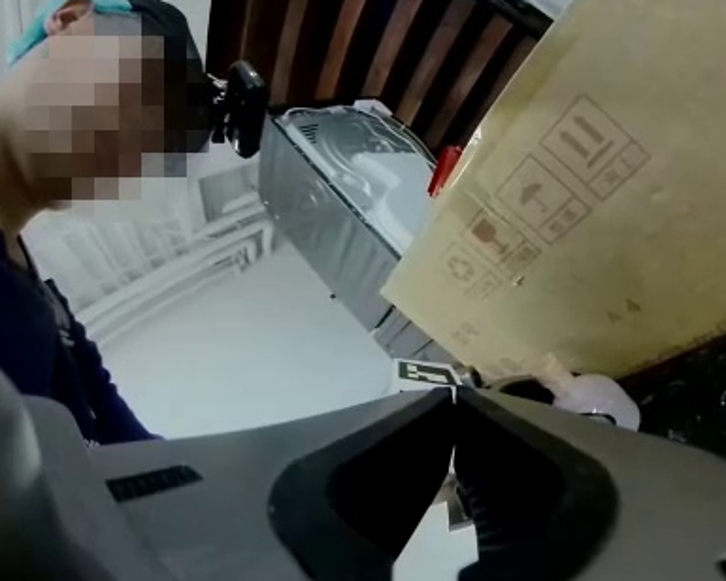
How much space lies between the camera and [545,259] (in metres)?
0.214

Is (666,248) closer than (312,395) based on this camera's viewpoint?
Yes

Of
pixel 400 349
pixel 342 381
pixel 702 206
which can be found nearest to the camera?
pixel 702 206

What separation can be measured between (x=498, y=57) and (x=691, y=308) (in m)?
1.970

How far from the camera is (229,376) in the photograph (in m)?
2.315

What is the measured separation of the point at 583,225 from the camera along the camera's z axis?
0.569ft

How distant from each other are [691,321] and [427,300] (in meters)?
0.302

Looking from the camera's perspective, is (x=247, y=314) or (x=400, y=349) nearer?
(x=400, y=349)

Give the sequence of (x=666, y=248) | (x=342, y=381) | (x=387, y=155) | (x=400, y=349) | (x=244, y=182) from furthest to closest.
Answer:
(x=342, y=381) > (x=244, y=182) > (x=400, y=349) > (x=387, y=155) > (x=666, y=248)

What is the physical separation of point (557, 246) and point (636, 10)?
0.191 meters

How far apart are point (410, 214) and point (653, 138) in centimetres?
75.7

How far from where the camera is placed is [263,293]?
8.774 ft

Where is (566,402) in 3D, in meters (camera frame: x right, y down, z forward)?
(0.162, 0.103, 0.195)

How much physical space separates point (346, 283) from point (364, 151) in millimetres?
501

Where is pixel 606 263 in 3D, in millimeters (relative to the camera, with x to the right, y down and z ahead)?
(197, -16, 177)

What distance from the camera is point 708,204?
97mm

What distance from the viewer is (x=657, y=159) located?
11.0 cm

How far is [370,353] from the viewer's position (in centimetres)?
265.2

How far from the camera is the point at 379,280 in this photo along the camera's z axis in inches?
37.39

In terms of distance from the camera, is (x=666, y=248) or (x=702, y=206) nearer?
(x=702, y=206)

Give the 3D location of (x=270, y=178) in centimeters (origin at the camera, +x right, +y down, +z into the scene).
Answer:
(-40.0, -44.6, 115.7)

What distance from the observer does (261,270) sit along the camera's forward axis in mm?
2764

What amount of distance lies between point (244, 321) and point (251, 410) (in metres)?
0.714
